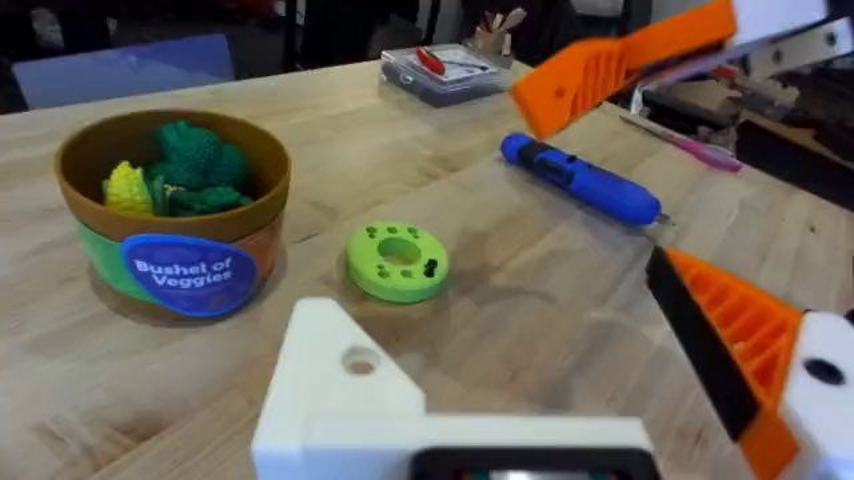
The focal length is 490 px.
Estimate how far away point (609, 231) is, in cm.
56.1
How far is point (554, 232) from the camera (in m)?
0.535
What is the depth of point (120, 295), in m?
0.344
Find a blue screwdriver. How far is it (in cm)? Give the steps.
Pixel: (611, 194)
Edges: (503, 140), (666, 222)
Span in pixels = sqrt((666 - 503)^2 + (222 - 140)^2) = 182 px
Actual span ≈ 23.0 cm
Distance from the camera = focal length * actual span / span in pixels = 490 * 23.0 / 182 = 61.9 cm
